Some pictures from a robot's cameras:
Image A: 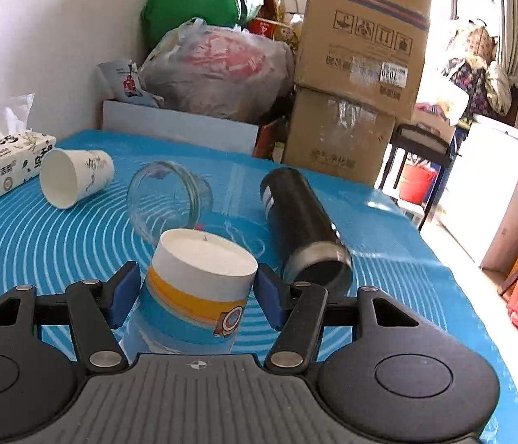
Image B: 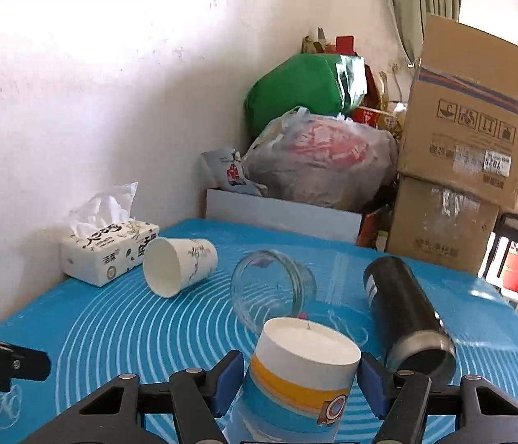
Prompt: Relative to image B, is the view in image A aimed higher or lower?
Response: lower

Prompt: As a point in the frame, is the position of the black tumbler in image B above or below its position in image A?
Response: below

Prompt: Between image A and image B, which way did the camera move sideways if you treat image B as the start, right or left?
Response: right

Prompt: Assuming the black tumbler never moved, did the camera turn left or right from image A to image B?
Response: left

